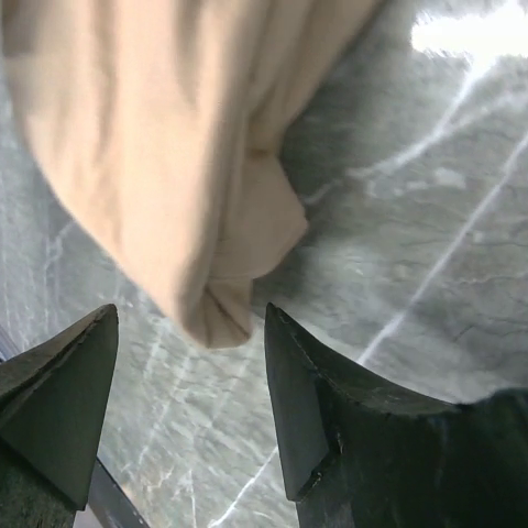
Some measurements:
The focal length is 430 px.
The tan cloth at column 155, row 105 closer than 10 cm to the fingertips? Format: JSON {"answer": true}
